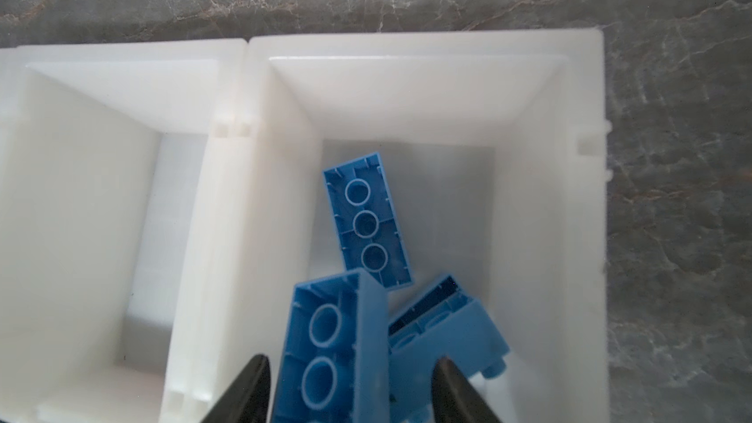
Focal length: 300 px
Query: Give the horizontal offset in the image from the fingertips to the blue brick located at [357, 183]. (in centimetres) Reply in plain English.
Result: Roughly 0.3 cm right for the blue brick located at [357, 183].
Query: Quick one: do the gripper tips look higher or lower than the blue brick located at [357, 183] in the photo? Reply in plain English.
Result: In the photo, the gripper tips appear lower than the blue brick located at [357, 183].
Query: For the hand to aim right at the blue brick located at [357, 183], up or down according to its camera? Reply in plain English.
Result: In the picture, up.
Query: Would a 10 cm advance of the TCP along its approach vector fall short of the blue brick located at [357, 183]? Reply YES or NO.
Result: NO
